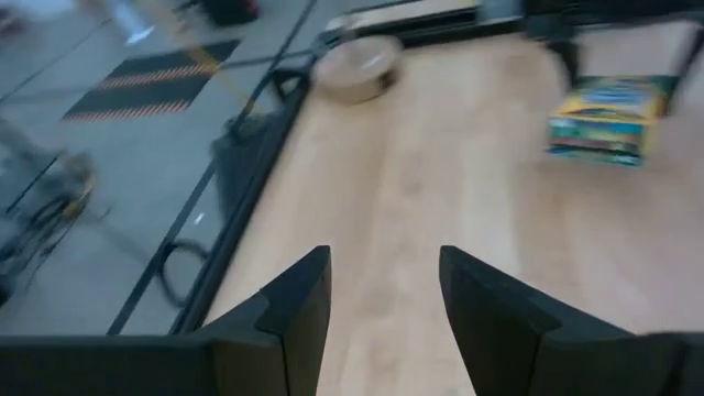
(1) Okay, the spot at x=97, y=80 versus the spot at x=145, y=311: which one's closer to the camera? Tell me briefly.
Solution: The spot at x=145, y=311 is the nearer one.
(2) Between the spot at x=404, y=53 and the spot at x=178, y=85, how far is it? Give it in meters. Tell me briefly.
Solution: ~2.83 m
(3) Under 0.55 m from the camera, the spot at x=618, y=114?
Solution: Yep
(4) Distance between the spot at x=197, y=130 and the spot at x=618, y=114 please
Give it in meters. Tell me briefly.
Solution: Estimated: 2.43 m.
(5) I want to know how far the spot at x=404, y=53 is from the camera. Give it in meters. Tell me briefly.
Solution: It's 0.60 m away.
